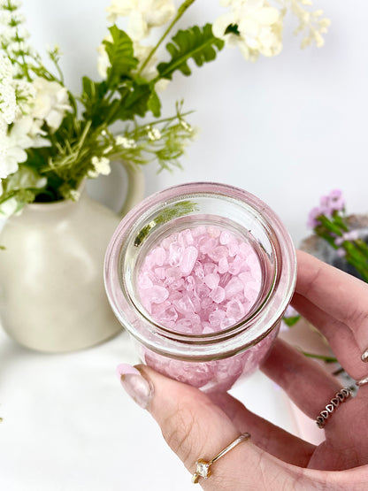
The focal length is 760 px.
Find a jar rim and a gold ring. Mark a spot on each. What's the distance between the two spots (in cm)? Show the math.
Jar rim: pixel (237, 330), depth ≈ 23.0 cm
Gold ring: pixel (207, 464), depth ≈ 23.5 cm
Gap in the image plane ≈ 4.3 cm
Depth gap = 23.5 - 23.0 = 0.5 cm
Straight-line distance = sqrt(gap in the image plane^2 + depth gap^2) = sqrt(4.3^2 + 0.5^2) = 4.3 cm
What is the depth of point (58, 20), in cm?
30.8
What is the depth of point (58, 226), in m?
0.31
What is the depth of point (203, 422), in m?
0.24
